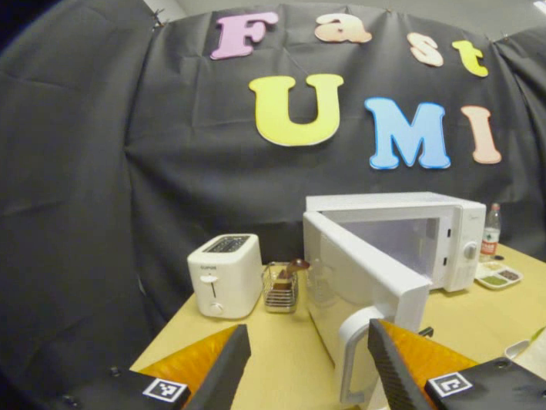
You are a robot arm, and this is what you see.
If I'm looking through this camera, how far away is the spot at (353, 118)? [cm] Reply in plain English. 82.6 centimetres, roughly.
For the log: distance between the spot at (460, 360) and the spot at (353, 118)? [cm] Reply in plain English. The distance is about 90.7 centimetres.
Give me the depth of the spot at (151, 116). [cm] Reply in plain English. Roughly 85.6 centimetres from the viewpoint.
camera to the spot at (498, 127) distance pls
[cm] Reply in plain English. I'd estimate 75.6 centimetres.
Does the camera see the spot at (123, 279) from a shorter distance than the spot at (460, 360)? no
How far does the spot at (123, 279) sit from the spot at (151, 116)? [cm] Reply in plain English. ~71.5 centimetres
